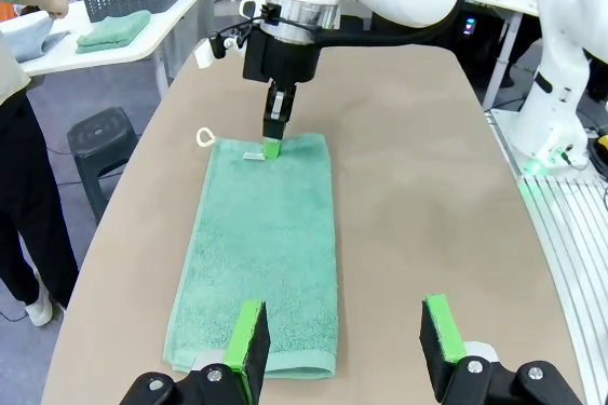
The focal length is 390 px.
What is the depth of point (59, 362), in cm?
32.9
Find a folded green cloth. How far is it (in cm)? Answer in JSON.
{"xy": [113, 29], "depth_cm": 80.3}
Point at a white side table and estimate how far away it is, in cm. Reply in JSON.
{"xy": [127, 53], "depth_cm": 79.8}
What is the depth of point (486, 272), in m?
0.456
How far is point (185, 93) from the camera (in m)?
0.668
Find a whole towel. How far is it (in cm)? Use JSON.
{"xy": [265, 235], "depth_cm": 46.7}
